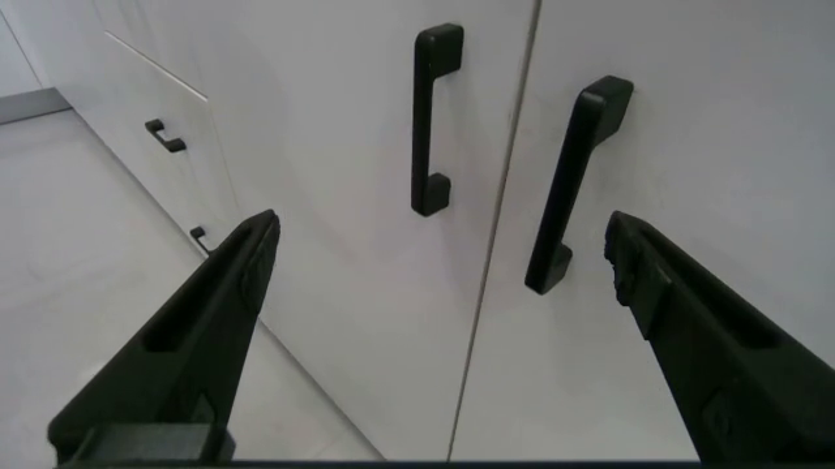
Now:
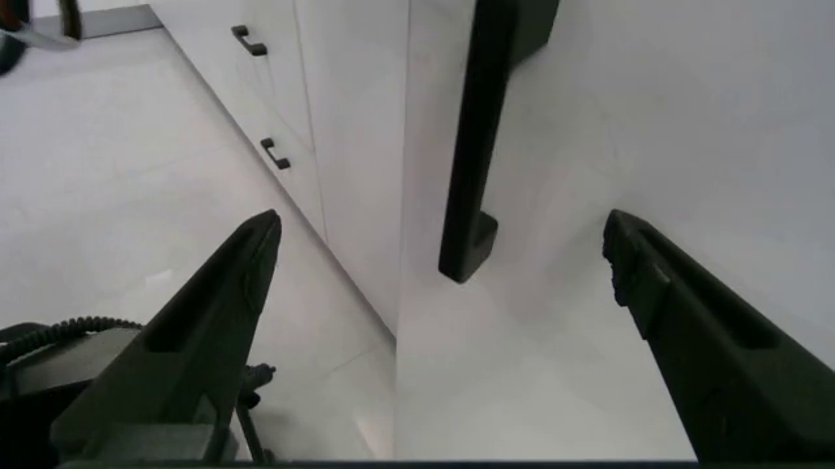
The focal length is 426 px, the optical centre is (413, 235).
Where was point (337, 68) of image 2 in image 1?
[261, 169]
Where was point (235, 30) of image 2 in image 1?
[149, 125]
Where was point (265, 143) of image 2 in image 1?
[195, 233]
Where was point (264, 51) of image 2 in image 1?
[182, 146]
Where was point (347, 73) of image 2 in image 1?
[273, 175]
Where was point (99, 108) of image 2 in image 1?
[1, 205]
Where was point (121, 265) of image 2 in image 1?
[37, 387]
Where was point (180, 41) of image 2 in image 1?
[93, 124]
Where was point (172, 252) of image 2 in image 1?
[99, 361]
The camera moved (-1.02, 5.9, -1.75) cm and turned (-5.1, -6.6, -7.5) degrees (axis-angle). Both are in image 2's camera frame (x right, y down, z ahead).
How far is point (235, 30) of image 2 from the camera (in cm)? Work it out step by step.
Same point in image 1: (149, 125)
Lens distortion: small
Without the rotation = (149, 125) rotated by (5.1, 6.6, 7.5) degrees = (224, 62)
Shift in y = 62 - 30 = 32 px
Pixels from centre = 62 - 235 = -173 px
Depth = (focal length * move down - pixels from centre * move ahead) / shift = (426 * 5.9 - (-173) * (-1.75)) / 32 = (2513.4 - 302.75) / 32 = 2210.65 / 32 = 69.1 cm
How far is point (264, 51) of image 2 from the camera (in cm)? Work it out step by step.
Same point in image 1: (182, 146)
Lens distortion: small
Without the rotation = (182, 146) rotated by (5.1, 6.6, 7.5) degrees = (252, 86)
Shift in y = 86 - 51 = 35 px
Pixels from centre = 86 - 235 = -149 px
Depth = (focal length * move down - pixels from centre * move ahead) / shift = (426 * 5.9 - (-149) * (-1.75)) / 35 = (2513.4 - 260.75) / 35 = 2252.65 / 35 = 64.4 cm
